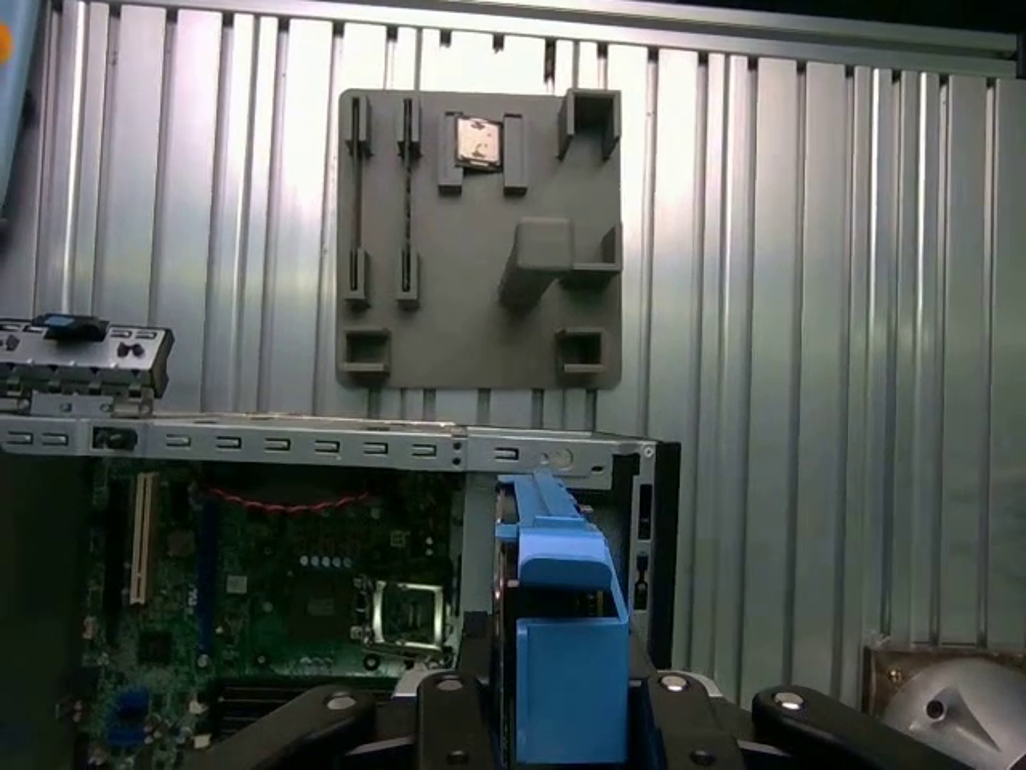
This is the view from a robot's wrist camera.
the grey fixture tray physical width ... 198 millimetres
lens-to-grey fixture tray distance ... 462 millimetres
